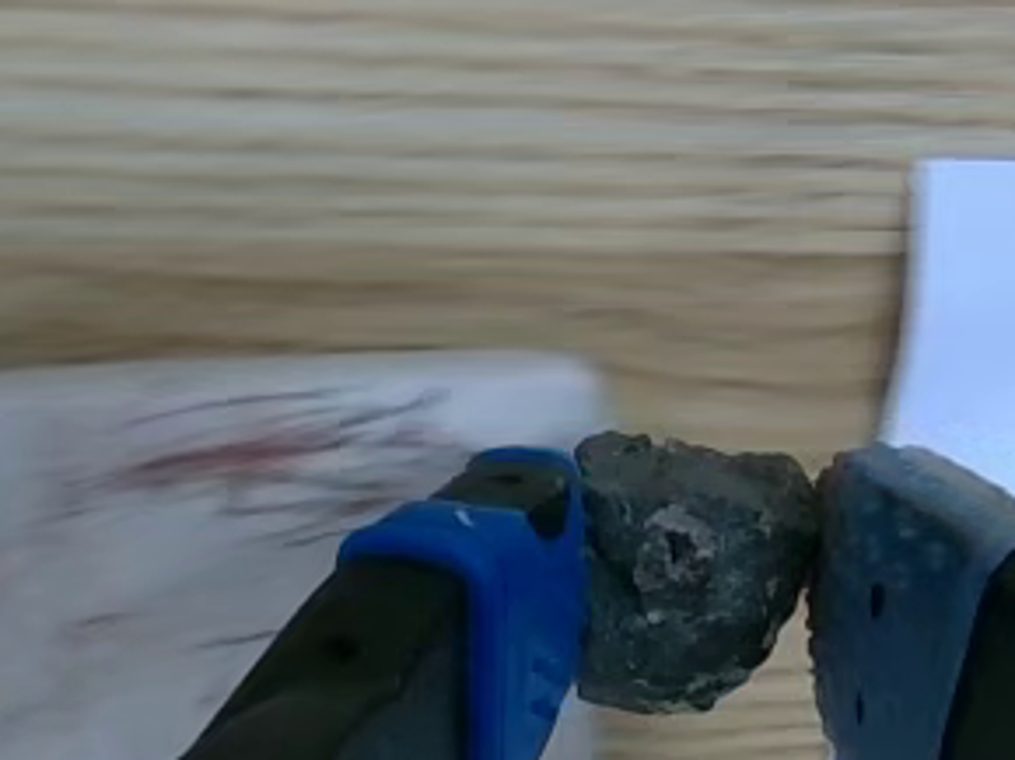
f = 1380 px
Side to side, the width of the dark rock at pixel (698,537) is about 2.2 cm.
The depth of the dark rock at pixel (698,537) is 13.9 cm.
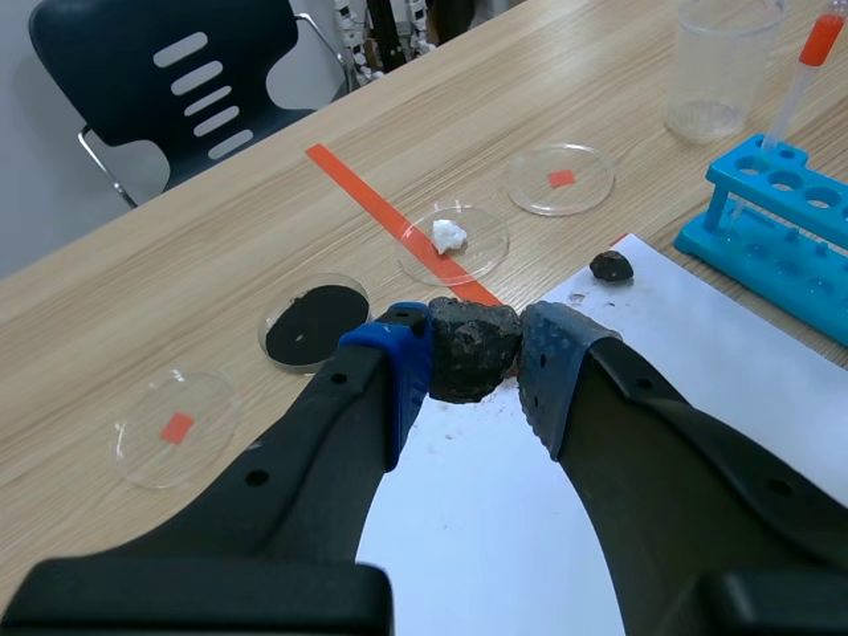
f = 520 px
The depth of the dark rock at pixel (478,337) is 14.2 cm.
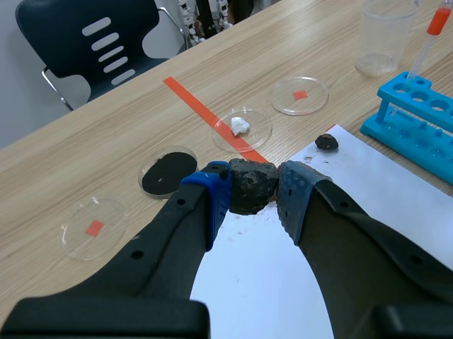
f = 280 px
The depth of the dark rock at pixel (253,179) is 14.2 cm.
